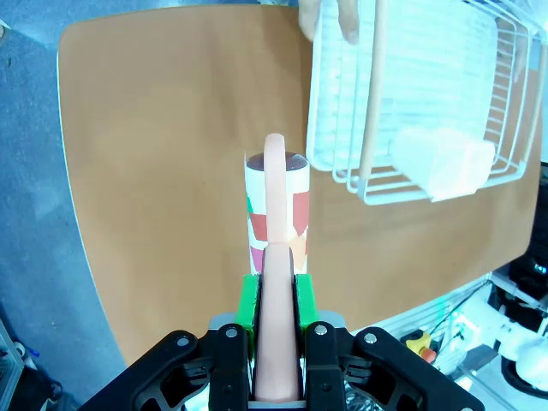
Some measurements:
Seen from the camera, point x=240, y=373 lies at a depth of 3.2 in.
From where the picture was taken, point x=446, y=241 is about 24.2 in away.
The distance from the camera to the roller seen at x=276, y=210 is 6.1 in.
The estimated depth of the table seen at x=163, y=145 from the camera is 15.5 in.
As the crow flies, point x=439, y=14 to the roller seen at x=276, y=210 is 22.2 in.
